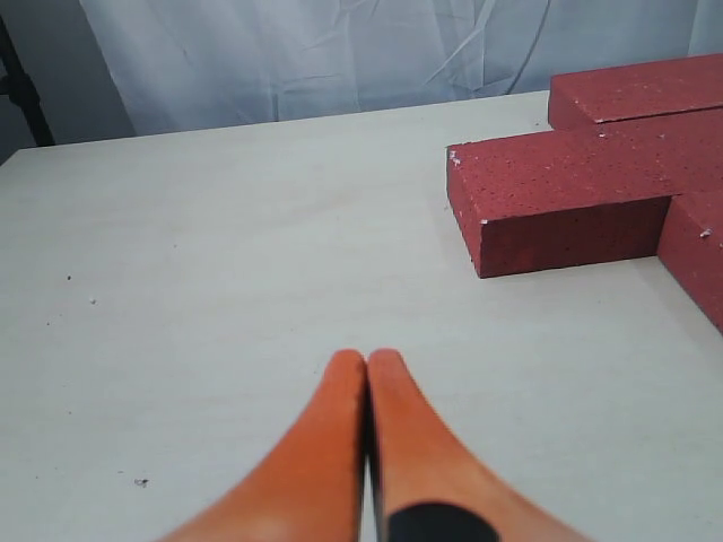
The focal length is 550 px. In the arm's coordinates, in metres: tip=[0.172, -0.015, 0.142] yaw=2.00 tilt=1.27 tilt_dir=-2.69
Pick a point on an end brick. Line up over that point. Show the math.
End brick: at (554, 198)
Going straight down, the gripper lands: below the image
Gap right in the image: about 0.126 m
Gap up in the image: about 0.254 m
Image right, in the arm's axes = (cos(yaw), sin(yaw)) = (cos(2.00), sin(2.00)) = (-0.416, 0.909)
Image up, in the arm's axes = (-sin(yaw), cos(yaw)) = (-0.909, -0.416)
Move = gap right * image right + gap up * image up = 0.126 * (-0.416, 0.909) + 0.254 * (-0.909, -0.416) = (-0.283, 0.009) m
Target = tip + move = (0.172, -0.015) + (-0.283, 0.009) = (-0.111, -0.006) m
Length of the move = sqrt((-0.283)^2 + 0.009^2) = 0.283 m
Already lined up (within 0.02 m)? 0.283 >= 0.02, so no
